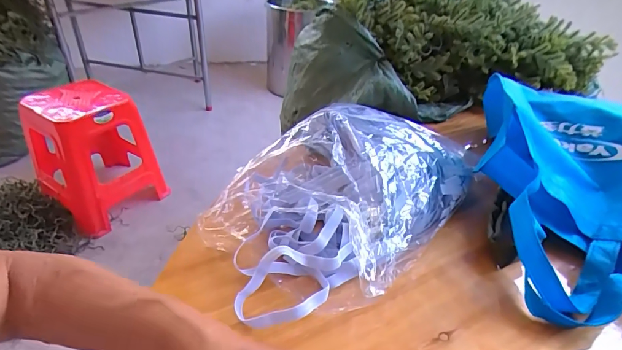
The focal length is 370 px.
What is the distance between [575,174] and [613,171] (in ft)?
0.210

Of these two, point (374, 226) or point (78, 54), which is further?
point (78, 54)

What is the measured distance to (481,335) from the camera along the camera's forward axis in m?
0.349

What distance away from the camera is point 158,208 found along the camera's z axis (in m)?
1.920

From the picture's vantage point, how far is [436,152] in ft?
1.608

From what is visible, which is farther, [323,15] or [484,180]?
[323,15]

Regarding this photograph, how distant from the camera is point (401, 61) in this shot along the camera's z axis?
733 mm

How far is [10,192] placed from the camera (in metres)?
1.380

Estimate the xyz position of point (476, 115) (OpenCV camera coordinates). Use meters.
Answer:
(0.324, -0.116, 0.721)

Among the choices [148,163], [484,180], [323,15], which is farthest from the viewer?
[148,163]

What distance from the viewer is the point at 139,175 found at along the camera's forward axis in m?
1.466

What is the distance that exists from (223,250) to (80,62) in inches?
100.27

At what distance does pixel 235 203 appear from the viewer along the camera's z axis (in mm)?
461

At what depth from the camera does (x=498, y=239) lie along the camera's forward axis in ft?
1.423

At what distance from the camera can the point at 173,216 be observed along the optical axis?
76.27 inches

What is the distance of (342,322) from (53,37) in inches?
88.58

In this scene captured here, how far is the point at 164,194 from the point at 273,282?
139.0cm

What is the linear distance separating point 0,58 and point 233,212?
1.774 m

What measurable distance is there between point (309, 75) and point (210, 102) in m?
1.804

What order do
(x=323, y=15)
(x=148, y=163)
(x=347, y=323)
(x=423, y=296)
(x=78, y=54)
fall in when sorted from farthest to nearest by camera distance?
(x=78, y=54) → (x=148, y=163) → (x=323, y=15) → (x=423, y=296) → (x=347, y=323)

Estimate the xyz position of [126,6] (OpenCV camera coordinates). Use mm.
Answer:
(-1035, -943, 2046)

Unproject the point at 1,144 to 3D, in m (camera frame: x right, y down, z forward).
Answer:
(-1.394, -0.137, 1.644)
